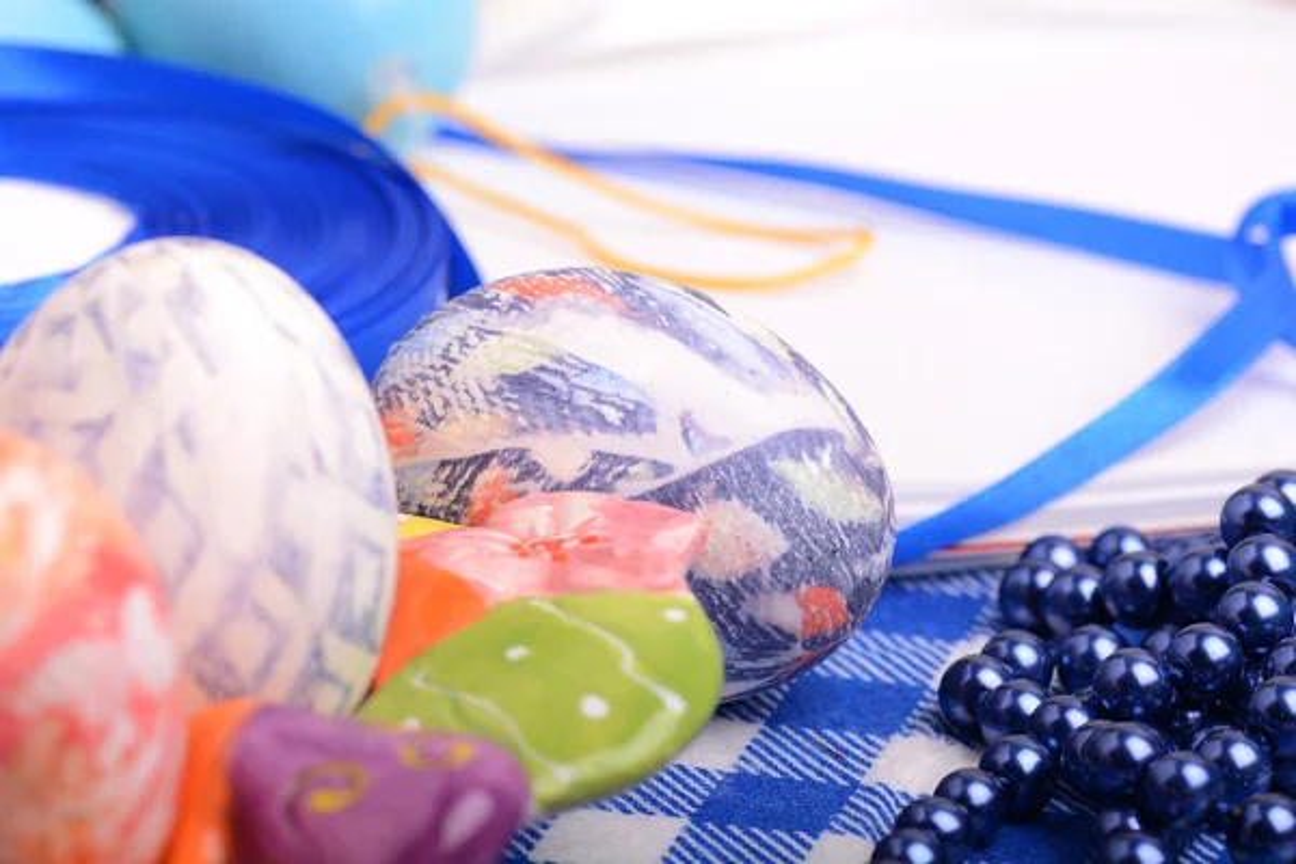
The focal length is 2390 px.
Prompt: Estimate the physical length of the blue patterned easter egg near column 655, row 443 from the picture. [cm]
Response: Approximately 5 cm.

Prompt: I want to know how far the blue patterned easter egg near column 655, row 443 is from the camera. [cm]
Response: Approximately 23 cm.

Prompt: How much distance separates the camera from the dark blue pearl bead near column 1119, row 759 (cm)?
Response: Approximately 23 cm.

